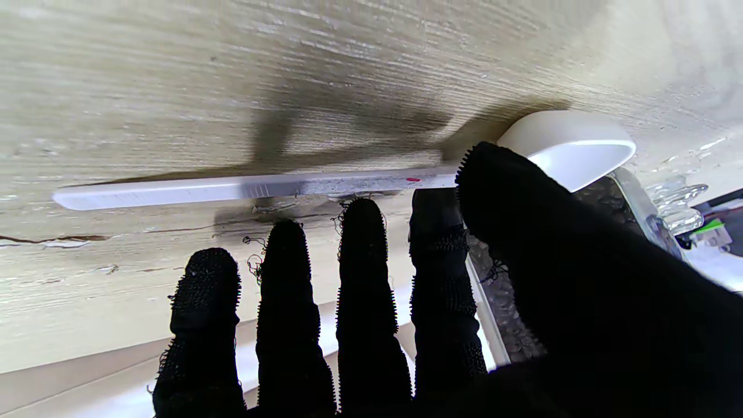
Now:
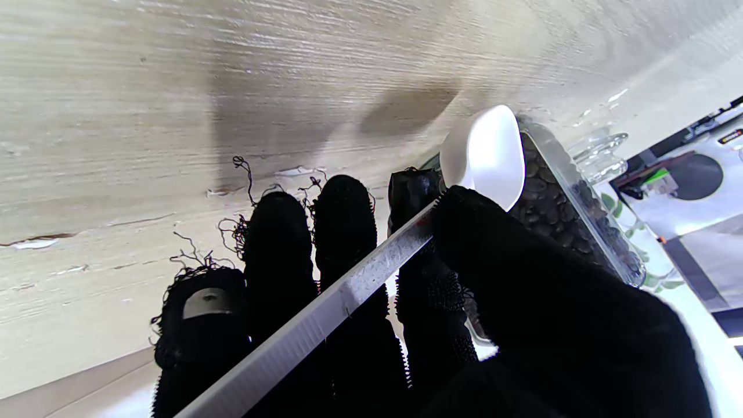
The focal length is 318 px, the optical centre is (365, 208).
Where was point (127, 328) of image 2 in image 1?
[148, 322]
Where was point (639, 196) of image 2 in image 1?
[687, 245]
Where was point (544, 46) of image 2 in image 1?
[663, 84]
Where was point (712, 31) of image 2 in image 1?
out of view
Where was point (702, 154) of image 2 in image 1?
out of view
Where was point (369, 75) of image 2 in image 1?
[463, 99]
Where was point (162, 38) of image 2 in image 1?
[241, 34]
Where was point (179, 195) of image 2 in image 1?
[223, 208]
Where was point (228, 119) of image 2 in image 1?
[294, 135]
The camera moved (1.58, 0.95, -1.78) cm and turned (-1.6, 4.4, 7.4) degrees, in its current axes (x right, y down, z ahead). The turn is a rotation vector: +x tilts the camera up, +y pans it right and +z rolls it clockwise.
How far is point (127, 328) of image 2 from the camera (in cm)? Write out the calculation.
Same point in image 1: (148, 322)
Lens distortion: small
Without the rotation = (148, 322) rotated by (1.6, -4.4, -7.4) degrees = (130, 348)
Disparity in y = 348 − 328 = 20 px
Pixels from centre = 348 − 208 = 140 px
Depth = (focal length × move down − pixels from centre × move ahead) ÷ disparity = (318 × 0.95 − 140 × (-1.78)) ÷ 20 = (302.1 − (-249.2)) ÷ 20 = 551.3 ÷ 20 = 27.6 cm
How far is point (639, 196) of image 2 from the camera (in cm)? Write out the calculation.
Same point in image 1: (687, 245)
Lens distortion: small
Without the rotation = (687, 245) rotated by (1.6, -4.4, -7.4) degrees = (642, 197)
Disparity in x = 642 − 639 = 3 px, too small to triangulate
Depth by eye ≈ 226.7 cm
